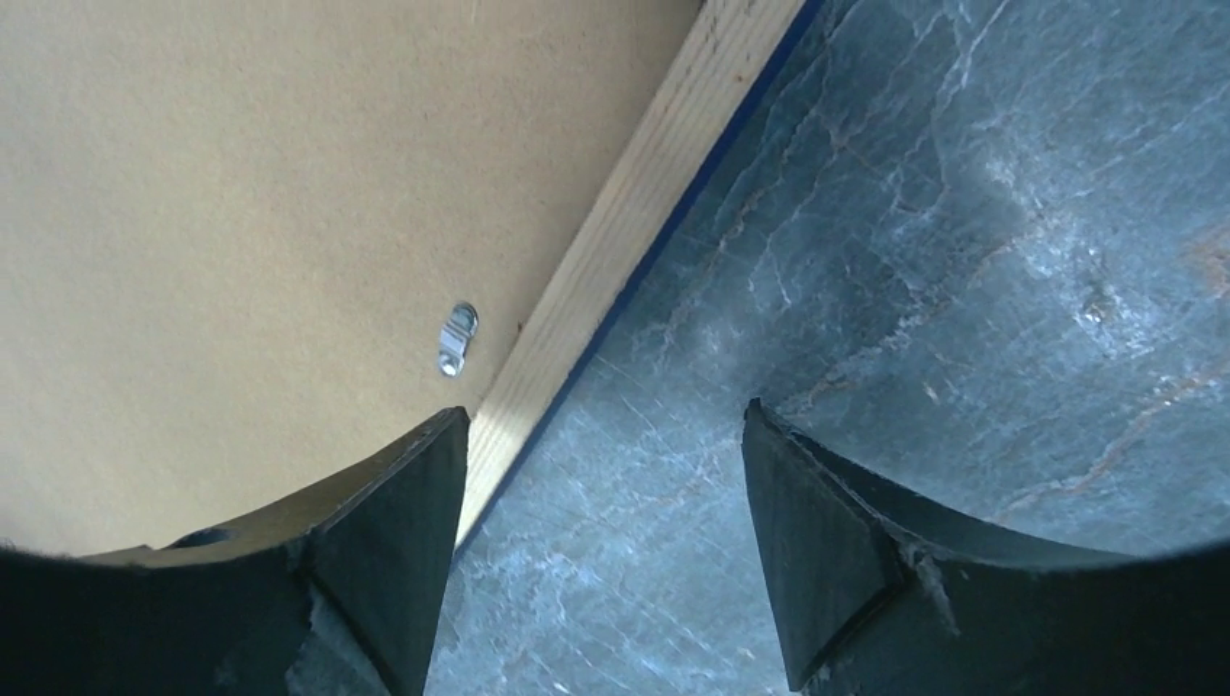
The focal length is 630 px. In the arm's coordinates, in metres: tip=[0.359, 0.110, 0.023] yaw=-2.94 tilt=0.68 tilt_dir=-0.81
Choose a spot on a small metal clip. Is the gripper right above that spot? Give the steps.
Small metal clip: at (459, 329)
Going straight down, the gripper lands at: (631, 394)
Error right in the image ≈ -0.046 m
Error up in the image ≈ 0.015 m
Image right, in the arm's axes = (cos(yaw), sin(yaw)) = (cos(-2.94), sin(-2.94)) = (-0.980, -0.200)
Image up, in the arm's axes = (-sin(yaw), cos(yaw)) = (0.200, -0.980)
Move = error right × image right + error up × image up = -0.046 × (-0.980, -0.200) + 0.015 × (0.200, -0.980) = (0.048, -0.005) m
Target = tip + move = (0.359, 0.110) + (0.048, -0.005) = (0.407, 0.105) m
Length of the move = √(0.048² + (-0.005)²) = 0.048 m
Lined up (within 0.02 m)? 0.048 ≥ 0.02, so no
